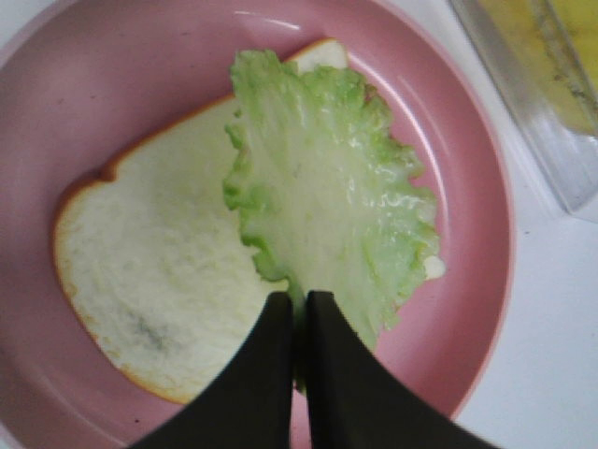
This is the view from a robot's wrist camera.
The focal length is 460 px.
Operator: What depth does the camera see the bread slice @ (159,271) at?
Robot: 152 millimetres
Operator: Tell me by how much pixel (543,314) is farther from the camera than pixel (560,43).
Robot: 66 millimetres
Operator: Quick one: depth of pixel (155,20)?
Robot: 161 millimetres
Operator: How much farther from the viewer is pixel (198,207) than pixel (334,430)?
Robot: 91 millimetres
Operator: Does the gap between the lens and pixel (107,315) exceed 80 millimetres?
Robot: Yes
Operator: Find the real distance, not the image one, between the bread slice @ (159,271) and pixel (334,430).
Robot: 102 millimetres
